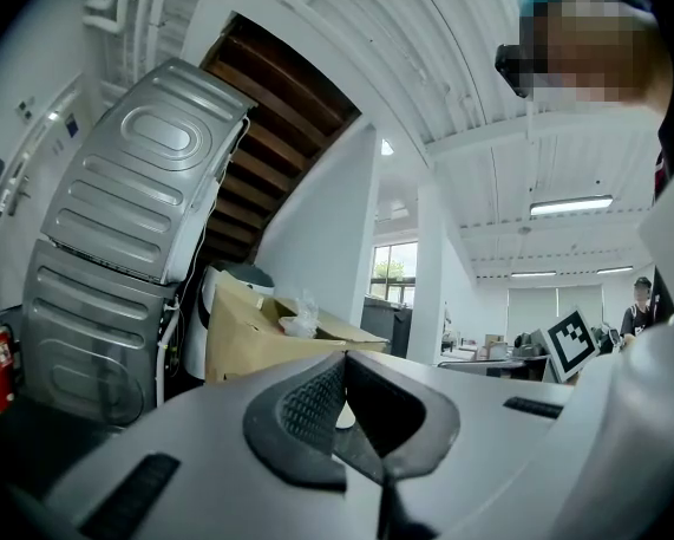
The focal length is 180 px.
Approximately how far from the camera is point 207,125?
478mm

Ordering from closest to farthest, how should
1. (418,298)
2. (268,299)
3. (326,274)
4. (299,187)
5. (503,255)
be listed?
(268,299) → (326,274) → (418,298) → (299,187) → (503,255)

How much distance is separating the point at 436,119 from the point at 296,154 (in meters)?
1.379

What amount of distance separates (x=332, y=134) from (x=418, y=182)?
42.35 inches

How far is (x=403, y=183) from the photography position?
293.0 cm

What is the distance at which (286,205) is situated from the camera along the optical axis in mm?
2092

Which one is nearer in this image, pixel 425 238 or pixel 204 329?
pixel 204 329

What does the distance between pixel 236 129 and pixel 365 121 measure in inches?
51.68

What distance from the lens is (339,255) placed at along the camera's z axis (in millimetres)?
1143

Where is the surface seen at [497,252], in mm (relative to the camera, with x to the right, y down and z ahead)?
(3678, -392, 3234)

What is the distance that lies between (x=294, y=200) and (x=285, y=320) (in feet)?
5.790

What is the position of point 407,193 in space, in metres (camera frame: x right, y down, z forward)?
(1.379, -1.498, 3.160)

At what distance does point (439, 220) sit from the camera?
1.593 meters

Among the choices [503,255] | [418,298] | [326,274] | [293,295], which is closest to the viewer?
[326,274]

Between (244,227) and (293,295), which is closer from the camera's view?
(293,295)

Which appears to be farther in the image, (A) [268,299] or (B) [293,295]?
(B) [293,295]

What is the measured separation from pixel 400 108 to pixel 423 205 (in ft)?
3.276

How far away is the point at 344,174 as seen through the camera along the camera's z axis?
4.619ft

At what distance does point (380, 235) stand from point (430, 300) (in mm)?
3363

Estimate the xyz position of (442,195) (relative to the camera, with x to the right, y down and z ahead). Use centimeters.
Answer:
(116.4, -82.4, 171.0)

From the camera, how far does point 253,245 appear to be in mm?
2112

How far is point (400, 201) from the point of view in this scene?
11.367 feet

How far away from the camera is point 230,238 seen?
1981 millimetres
